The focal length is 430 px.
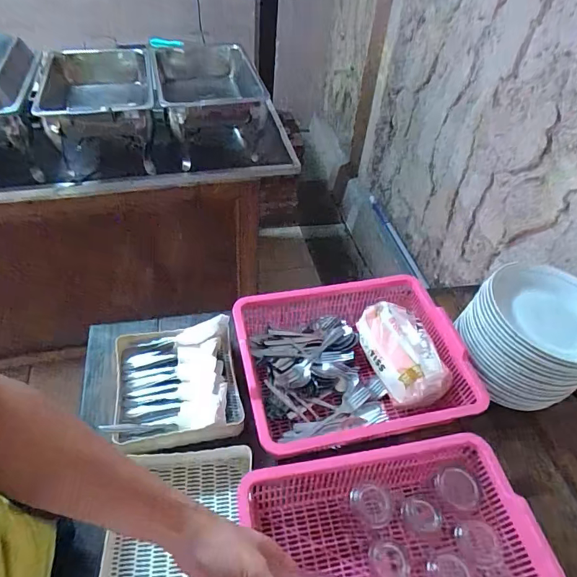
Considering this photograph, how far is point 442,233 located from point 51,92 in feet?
4.623

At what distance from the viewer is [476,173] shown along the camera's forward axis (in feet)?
4.587

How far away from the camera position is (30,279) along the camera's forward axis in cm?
130.2

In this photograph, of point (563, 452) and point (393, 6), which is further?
point (393, 6)

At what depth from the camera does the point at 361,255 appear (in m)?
2.083

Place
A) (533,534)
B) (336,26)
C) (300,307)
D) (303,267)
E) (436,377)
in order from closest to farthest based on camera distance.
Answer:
(533,534) → (436,377) → (300,307) → (303,267) → (336,26)

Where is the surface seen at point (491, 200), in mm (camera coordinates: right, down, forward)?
(629, -273, 1343)

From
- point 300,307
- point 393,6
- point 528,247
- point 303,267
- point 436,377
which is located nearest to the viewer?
point 436,377

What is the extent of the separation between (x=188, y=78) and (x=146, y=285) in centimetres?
65.8

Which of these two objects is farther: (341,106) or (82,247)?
(341,106)

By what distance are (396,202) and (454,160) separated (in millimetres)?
442

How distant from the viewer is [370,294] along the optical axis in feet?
2.934

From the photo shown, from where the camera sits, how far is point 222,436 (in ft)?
2.379

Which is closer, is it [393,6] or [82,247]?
[82,247]

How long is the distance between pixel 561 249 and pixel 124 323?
3.569 feet

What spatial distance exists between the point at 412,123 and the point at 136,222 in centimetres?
118.5

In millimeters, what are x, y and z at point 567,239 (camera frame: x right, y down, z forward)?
(708, -124, 1102)

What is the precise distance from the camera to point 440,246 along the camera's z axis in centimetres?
165.4

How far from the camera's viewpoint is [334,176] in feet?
7.739

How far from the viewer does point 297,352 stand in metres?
0.822

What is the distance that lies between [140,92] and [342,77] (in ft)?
4.833

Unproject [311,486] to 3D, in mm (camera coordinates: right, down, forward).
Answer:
(35, 300, 652)

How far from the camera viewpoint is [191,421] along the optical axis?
707mm
